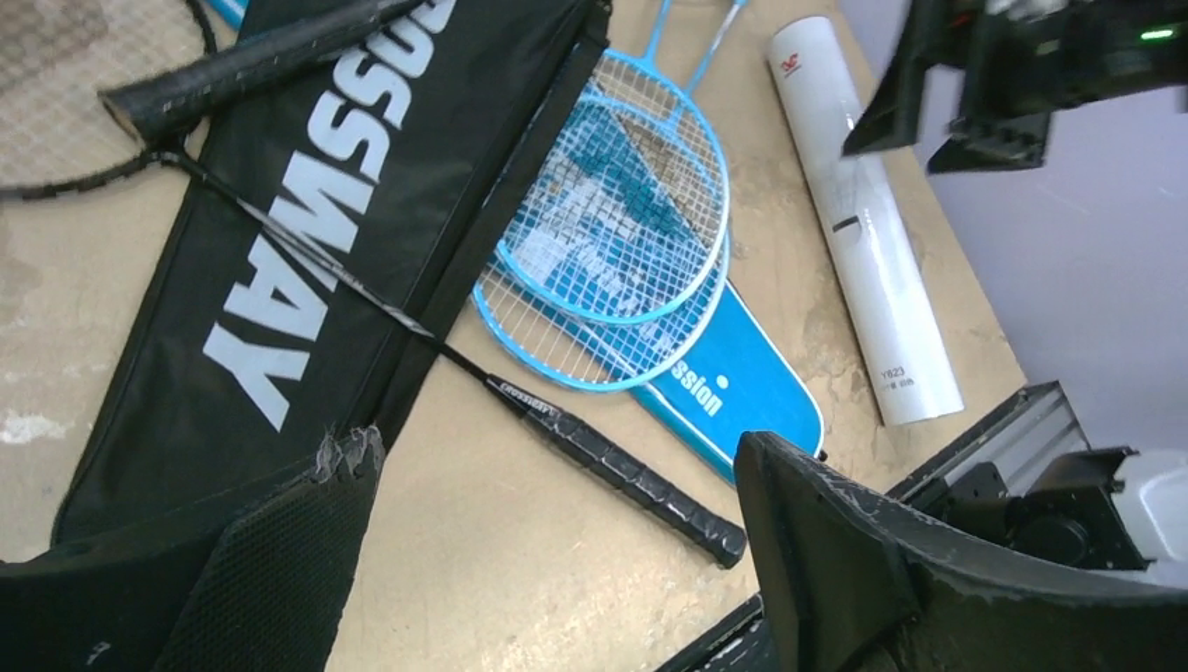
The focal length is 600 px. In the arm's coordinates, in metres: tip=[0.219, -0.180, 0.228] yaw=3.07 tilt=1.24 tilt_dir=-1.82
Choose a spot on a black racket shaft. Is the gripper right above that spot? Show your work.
Black racket shaft: pixel (163, 104)
Where the gripper would land: (406, 515)
Offset right in the picture ≈ -0.151 m
Offset up in the picture ≈ 0.193 m
Picture right, in the arm's axes = (cos(yaw), sin(yaw)) = (cos(3.07), sin(3.07)) = (-0.997, 0.072)
Picture up, in the arm's axes = (-sin(yaw), cos(yaw)) = (-0.072, -0.997)
Move = offset right × picture right + offset up × picture up = -0.151 × (-0.997, 0.072) + 0.193 × (-0.072, -0.997) = (0.137, -0.203) m
Target = tip + move = (0.219, -0.180) + (0.137, -0.203) = (0.356, -0.383) m
Length of the move = √(0.137² + (-0.203)²) = 0.245 m
Lined up (within 0.02 m)? 0.245 ≥ 0.02, so no
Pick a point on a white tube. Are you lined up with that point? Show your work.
White tube: pixel (897, 329)
Where the gripper would land: (406, 515)
Offset right in the picture ≈ 0.380 m
Offset up in the picture ≈ 0.164 m
Picture right, in the arm's axes = (cos(yaw), sin(yaw)) = (cos(3.07), sin(3.07)) = (-0.997, 0.072)
Picture up, in the arm's axes = (-sin(yaw), cos(yaw)) = (-0.072, -0.997)
Move = offset right × picture right + offset up × picture up = 0.380 × (-0.997, 0.072) + 0.164 × (-0.072, -0.997) = (-0.391, -0.136) m
Target = tip + move = (0.219, -0.180) + (-0.391, -0.136) = (-0.172, -0.316) m
Length of the move = √((-0.391)² + (-0.136)²) = 0.414 m
Lined up (within 0.02 m)? 0.414 ≥ 0.02, so no
